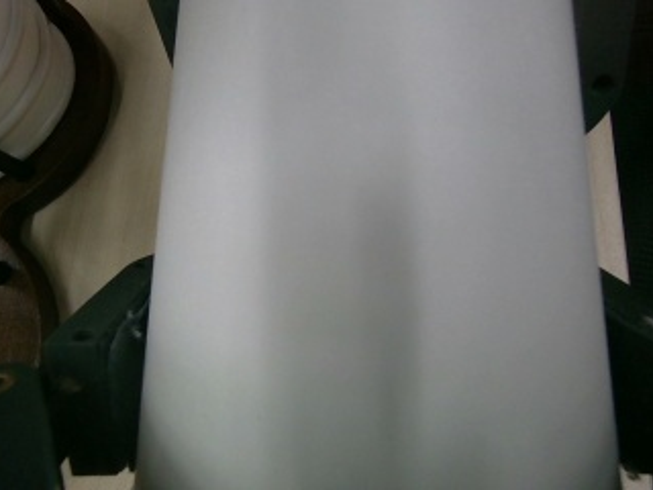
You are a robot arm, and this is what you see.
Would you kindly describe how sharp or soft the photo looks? The photo looks rather soft and slightly blurry, with little fine detail.
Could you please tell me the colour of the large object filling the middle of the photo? It is a pale greyish white.
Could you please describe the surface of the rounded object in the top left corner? It has curved ridges or bands running around it.
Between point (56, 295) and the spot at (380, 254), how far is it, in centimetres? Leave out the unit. 14.7
